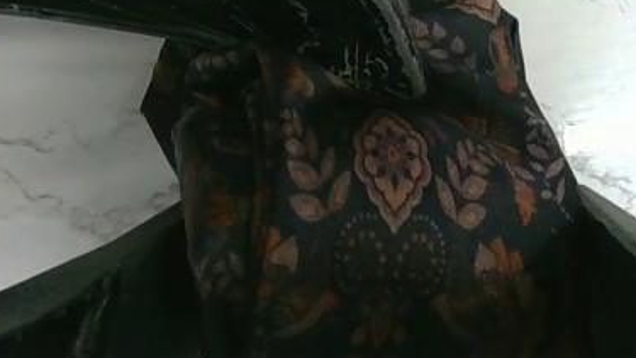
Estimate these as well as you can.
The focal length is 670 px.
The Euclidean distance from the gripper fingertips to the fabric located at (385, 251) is 4.5 cm.
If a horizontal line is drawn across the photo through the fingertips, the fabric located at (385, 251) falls below it.
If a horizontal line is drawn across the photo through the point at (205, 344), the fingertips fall above it.
